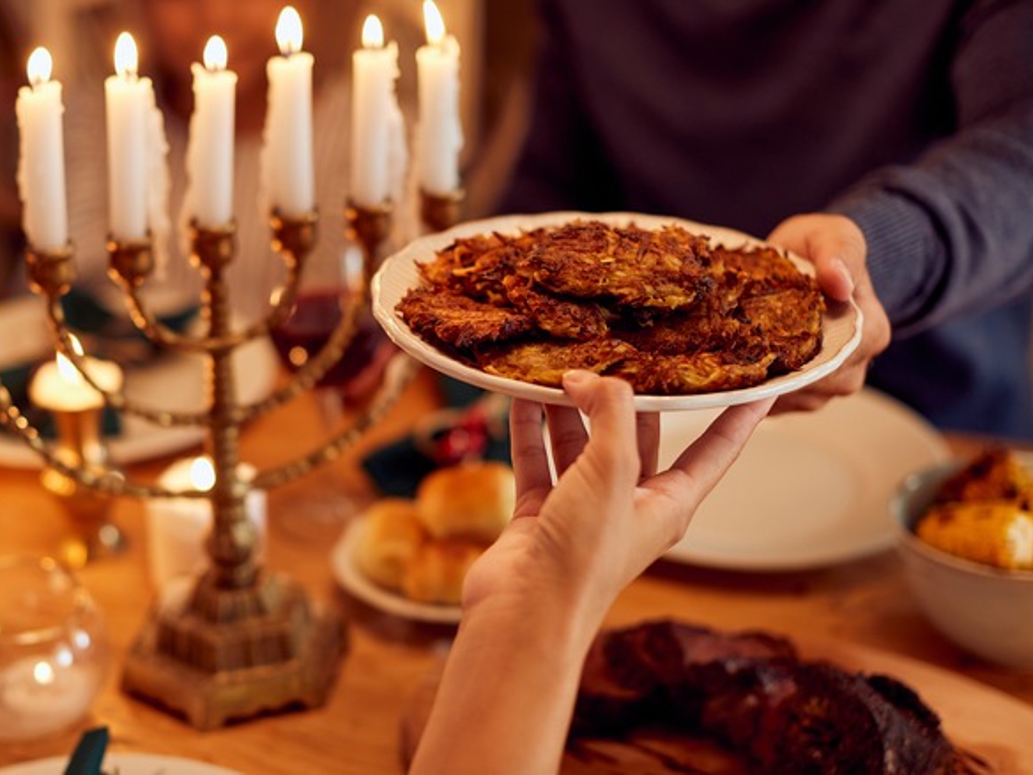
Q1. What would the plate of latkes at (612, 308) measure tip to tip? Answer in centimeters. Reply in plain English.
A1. Maybe 24.3 cm.

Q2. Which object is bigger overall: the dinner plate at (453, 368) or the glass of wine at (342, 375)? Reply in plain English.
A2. The dinner plate wins.

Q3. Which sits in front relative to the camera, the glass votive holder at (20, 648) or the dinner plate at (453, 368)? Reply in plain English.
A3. Closer: the dinner plate

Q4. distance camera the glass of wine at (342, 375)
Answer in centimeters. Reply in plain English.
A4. Maybe 131.4 cm.

